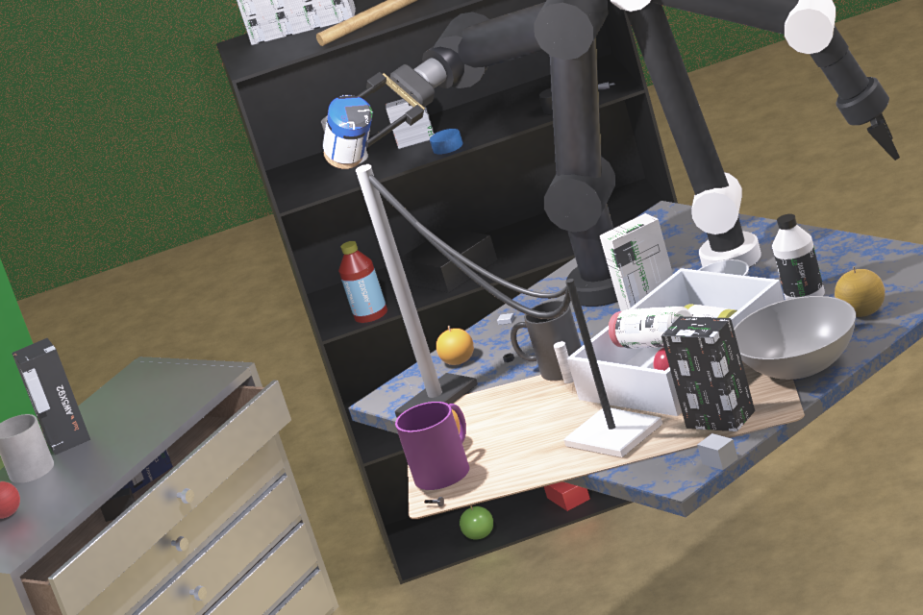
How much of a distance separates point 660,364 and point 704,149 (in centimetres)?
44.1

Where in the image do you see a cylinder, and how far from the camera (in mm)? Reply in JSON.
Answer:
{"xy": [563, 361], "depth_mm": 4203}

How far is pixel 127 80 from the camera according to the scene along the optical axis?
7144mm

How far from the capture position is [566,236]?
17.212ft

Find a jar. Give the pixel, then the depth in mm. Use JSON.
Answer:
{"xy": [347, 131], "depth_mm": 4423}

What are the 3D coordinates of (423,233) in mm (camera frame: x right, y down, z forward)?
(-59, -115, 4087)

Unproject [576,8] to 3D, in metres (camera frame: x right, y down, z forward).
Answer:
(0.183, -0.476, 4.207)

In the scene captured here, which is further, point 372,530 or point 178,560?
point 372,530

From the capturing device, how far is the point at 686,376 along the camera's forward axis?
3927 mm

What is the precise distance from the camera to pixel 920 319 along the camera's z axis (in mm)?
4091

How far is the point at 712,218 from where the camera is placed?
4.38 metres

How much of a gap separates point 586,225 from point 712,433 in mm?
628

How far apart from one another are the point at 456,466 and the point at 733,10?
2.824ft

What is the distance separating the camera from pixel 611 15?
16.894ft

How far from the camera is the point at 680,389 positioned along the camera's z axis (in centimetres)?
394.7

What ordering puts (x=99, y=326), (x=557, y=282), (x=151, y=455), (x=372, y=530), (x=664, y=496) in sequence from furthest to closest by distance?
1. (x=99, y=326)
2. (x=372, y=530)
3. (x=151, y=455)
4. (x=557, y=282)
5. (x=664, y=496)

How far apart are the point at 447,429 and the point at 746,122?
3191 mm

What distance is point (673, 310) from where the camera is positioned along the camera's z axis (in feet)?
13.34

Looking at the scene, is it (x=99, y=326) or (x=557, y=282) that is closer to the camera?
(x=557, y=282)
